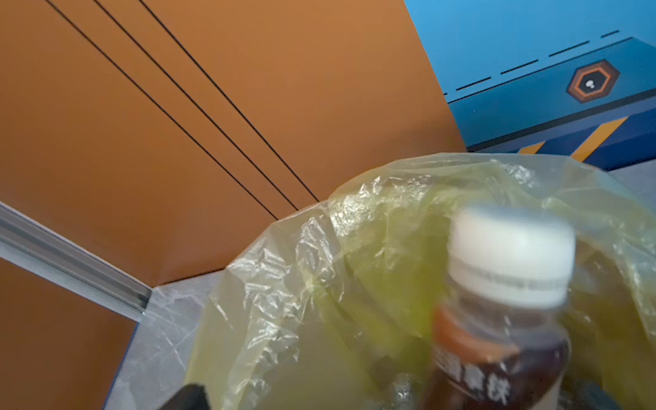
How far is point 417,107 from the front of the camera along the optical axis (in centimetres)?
40.2

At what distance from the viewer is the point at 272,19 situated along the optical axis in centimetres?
35.5

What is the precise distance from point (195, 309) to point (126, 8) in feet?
1.381

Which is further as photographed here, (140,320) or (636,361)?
(140,320)

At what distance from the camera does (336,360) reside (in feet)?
0.745

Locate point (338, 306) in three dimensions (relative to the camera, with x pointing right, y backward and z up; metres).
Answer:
(0.007, -0.222, -0.050)

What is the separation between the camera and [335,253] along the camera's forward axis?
21.5cm

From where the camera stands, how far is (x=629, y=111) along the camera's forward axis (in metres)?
0.367

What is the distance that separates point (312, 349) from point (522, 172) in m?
0.132

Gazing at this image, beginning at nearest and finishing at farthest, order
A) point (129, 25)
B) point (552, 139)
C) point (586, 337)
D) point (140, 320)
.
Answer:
point (586, 337) < point (129, 25) < point (552, 139) < point (140, 320)

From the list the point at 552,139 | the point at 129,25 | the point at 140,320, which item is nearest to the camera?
the point at 129,25

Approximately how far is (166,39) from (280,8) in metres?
0.113

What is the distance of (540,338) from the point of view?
11.9cm

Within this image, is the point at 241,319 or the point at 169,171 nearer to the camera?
the point at 241,319

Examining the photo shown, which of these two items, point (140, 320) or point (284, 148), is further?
point (140, 320)

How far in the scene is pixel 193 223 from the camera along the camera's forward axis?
1.996 feet

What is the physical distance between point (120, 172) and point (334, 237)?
42.0 cm

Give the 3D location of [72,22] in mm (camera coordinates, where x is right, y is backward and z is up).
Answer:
(-222, -388, 153)

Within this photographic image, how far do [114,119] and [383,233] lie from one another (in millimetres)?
384

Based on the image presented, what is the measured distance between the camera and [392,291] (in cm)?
22.5

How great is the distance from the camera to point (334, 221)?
0.211m

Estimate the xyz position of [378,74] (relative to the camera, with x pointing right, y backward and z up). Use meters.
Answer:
(0.049, -0.379, 0.118)

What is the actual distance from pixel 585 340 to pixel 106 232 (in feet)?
2.131
